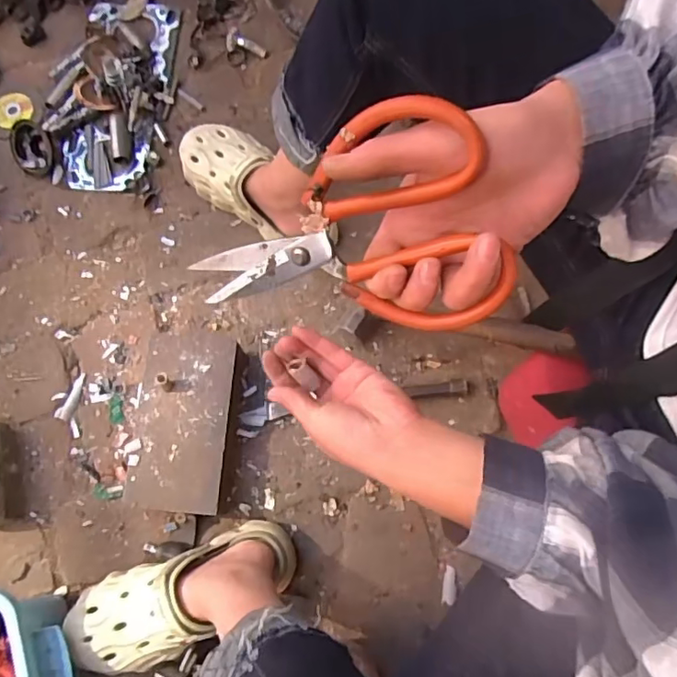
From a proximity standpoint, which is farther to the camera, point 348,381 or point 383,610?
point 383,610

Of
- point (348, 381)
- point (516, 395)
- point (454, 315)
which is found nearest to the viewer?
point (454, 315)

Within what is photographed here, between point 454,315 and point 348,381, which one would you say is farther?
point 348,381

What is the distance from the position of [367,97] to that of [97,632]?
603mm

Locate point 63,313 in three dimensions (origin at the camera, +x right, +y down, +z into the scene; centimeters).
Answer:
(-38.4, -3.5, 78.7)

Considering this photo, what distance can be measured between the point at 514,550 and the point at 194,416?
1.540 ft

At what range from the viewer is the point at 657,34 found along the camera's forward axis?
289 mm

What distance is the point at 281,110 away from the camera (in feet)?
1.96

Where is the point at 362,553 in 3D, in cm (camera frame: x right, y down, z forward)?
(3.1, 27.6, 72.9)

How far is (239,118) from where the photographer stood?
2.830ft

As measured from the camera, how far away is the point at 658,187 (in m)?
0.32

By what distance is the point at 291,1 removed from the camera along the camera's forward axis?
86.5 cm

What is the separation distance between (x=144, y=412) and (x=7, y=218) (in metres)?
0.37

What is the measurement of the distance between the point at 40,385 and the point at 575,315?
67.0cm

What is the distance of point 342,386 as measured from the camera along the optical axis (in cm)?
45.0

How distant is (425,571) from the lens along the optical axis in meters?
0.72

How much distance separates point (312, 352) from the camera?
45.4cm

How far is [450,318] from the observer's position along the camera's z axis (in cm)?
32.4

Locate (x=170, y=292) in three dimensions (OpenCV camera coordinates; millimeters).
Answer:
(-238, -64, 799)

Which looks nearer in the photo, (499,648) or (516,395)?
(499,648)

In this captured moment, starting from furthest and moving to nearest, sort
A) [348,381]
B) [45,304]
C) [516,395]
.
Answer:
[45,304], [516,395], [348,381]

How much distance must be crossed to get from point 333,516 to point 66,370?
0.41 meters

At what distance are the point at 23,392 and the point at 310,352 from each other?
50.8 cm
